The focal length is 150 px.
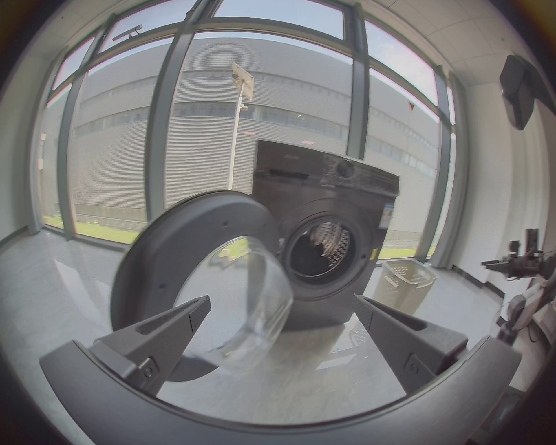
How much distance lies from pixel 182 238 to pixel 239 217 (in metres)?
0.106

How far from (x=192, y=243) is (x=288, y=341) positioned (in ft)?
2.345

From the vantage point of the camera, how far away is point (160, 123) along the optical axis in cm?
75.0

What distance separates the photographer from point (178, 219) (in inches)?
6.51

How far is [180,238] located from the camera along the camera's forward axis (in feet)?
0.533

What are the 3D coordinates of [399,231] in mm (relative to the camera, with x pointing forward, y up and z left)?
(1379, -99, -1352)

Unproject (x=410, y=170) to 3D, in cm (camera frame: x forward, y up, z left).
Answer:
(114.7, 52.2, -133.2)

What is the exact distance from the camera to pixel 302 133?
996 mm

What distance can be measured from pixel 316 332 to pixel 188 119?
1.568 m

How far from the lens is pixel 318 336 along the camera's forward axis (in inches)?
25.41

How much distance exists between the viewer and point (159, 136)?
78.0 cm

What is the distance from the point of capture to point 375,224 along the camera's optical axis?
0.538 meters

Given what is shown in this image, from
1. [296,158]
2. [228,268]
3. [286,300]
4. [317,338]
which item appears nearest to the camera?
[228,268]

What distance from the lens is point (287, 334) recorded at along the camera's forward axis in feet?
2.123

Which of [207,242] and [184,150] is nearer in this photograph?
[207,242]

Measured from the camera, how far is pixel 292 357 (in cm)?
52.8

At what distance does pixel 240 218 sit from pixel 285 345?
0.679 metres

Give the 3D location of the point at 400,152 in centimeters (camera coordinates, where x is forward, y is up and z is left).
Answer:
(107.3, 64.5, -113.9)

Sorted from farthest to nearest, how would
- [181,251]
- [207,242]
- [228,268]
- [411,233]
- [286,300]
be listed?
[411,233], [286,300], [228,268], [207,242], [181,251]

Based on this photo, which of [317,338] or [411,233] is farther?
[411,233]

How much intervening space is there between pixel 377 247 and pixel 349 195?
0.292m

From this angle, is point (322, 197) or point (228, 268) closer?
point (228, 268)

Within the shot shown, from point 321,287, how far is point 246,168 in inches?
34.97
